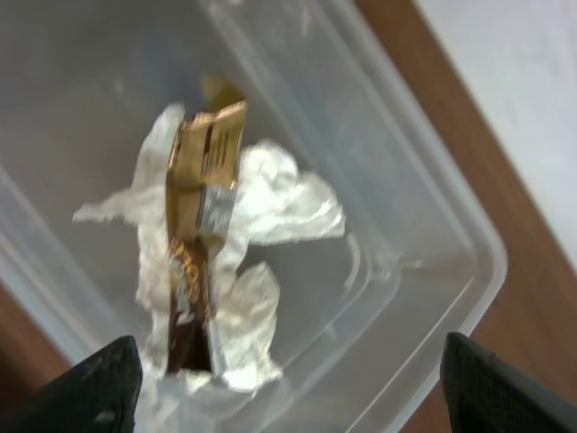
<question>which is nearer, the point at <434, 193> or the point at <527, 148></question>
<answer>point at <434, 193></answer>
<question>What distance separates the point at <427, 366> from the camera in millimeters? Just the number.</question>
<answer>185</answer>
<question>Guess how far the point at <214, 75> is from the lens. Answer in millimeters. Just the number.</question>
<answer>272</answer>
<question>Depth order question: does the point at <290, 229> come after the point at <183, 159> going away from the camera?</question>
<answer>Yes.</answer>
<question>Between the point at <434, 193> and the point at <427, 366>, what's the distance in millimeters? Just the number.</question>
<answer>96</answer>
<question>camera to the point at <192, 196> distance pls
Answer in millimeters. Just the number.</question>
<answer>214</answer>
